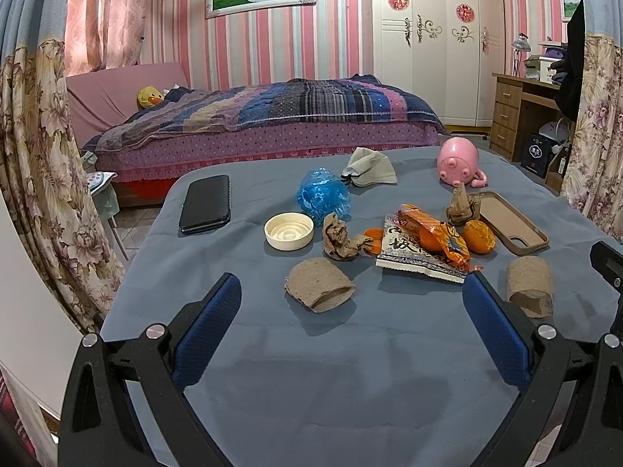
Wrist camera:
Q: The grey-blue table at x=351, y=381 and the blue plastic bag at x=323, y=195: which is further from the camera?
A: The blue plastic bag.
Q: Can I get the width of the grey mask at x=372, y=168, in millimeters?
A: 88 millimeters.
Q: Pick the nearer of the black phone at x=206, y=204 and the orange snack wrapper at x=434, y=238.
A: The orange snack wrapper.
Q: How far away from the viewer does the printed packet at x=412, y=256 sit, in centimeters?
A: 26.3 centimeters.
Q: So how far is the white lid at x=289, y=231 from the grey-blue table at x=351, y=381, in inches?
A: 8.1 inches.
